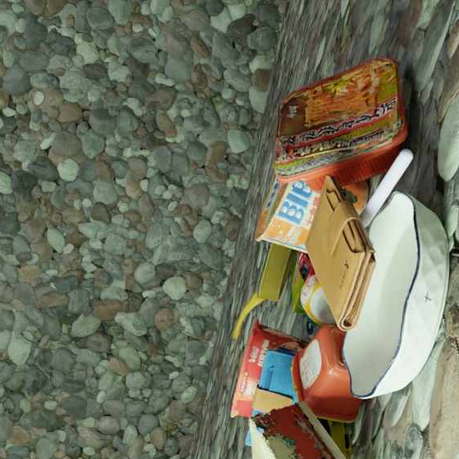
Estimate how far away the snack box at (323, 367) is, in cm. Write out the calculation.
Edge pixels: (321, 326), (346, 422)
True size ≈ 11.2 cm
Apparent size = √((346 - 321)² + (422 - 326)²) = 99 px
Focal length ≈ 740 px
Depth = focal length × true size / apparent size = 740 × 11.2 / 99 = 83.7 cm
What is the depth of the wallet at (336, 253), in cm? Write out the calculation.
Edge pixels: (322, 187), (359, 314)
True size ≈ 13.7 cm
Apparent size = √((359 - 322)² + (314 - 187)²) = 132 px
Depth = focal length × true size / apparent size = 740 × 13.7 / 132 = 76.8 cm
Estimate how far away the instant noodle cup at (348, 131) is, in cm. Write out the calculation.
Edge pixels: (277, 125), (407, 125)
True size ≈ 15.9 cm
Apparent size = 407 - 277 = 130 px
Depth = focal length × true size / apparent size = 740 × 15.9 / 130 = 90.5 cm
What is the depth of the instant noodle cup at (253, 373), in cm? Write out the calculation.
Edge pixels: (271, 328), (232, 417)
True size ≈ 13.4 cm
Apparent size = √((271 - 232)² + (417 - 328)²) = 97 px
Depth = focal length × true size / apparent size = 740 × 13.4 / 97 = 102.2 cm
